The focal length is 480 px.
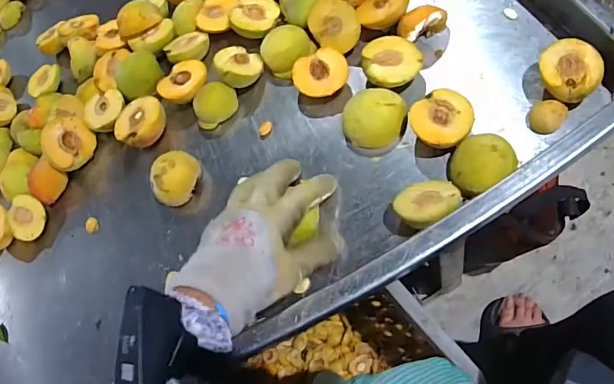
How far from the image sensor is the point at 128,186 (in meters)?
0.547

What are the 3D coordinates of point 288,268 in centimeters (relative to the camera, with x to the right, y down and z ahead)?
(-1.5, 6.2, 38.7)

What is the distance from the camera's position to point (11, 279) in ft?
1.814

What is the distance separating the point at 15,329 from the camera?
518mm

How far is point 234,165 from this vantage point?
51.9 centimetres

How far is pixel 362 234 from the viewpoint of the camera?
1.473 feet

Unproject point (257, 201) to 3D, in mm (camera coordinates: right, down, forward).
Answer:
(-43, 8, 418)

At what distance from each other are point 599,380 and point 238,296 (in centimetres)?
25.3

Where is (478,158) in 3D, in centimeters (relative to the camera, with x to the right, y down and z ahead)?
(15.1, -2.7, 40.6)

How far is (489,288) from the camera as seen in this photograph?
76.9 cm

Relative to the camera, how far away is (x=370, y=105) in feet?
1.518

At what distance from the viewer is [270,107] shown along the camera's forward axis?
53.2 centimetres

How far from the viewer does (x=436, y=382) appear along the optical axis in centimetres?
29.5

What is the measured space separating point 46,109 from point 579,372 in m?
0.655
